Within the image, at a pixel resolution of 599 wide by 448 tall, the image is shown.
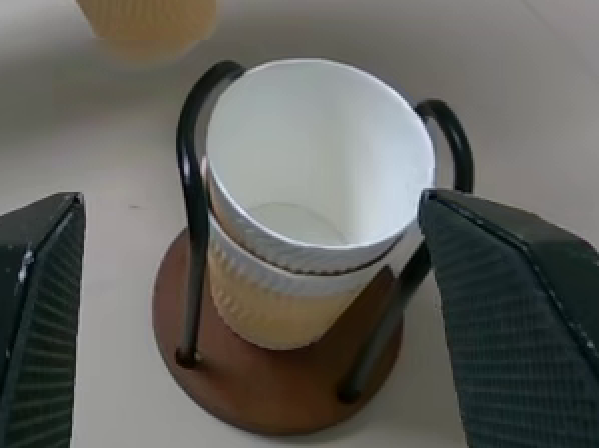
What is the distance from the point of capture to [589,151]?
413mm

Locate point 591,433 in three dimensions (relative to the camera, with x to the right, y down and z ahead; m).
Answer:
(0.023, 0.017, 0.072)

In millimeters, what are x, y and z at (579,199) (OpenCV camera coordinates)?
(130, -13, 399)

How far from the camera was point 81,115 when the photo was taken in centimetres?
37.4

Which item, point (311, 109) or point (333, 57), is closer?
point (311, 109)

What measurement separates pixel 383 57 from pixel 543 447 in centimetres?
35.9

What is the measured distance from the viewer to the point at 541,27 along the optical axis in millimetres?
448

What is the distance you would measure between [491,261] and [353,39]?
1.149 feet

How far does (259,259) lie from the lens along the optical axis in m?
0.248

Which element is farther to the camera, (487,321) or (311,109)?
(311,109)

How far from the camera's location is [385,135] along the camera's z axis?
26.6 cm

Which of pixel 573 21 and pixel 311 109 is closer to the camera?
pixel 311 109

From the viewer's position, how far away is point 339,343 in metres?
0.335

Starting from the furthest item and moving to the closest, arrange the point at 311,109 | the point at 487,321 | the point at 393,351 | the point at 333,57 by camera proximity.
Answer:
1. the point at 333,57
2. the point at 393,351
3. the point at 311,109
4. the point at 487,321

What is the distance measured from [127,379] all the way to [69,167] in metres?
0.104

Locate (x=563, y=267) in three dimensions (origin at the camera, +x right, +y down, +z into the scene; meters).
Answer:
(0.025, 0.004, 0.081)

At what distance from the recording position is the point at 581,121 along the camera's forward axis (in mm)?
421

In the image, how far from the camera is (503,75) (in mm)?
427

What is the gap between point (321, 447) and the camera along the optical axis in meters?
0.322

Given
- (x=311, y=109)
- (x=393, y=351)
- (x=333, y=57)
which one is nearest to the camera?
(x=311, y=109)

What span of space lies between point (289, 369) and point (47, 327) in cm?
25.7

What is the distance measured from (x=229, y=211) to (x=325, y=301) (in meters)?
0.054

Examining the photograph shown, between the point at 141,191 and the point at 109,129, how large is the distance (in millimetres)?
38
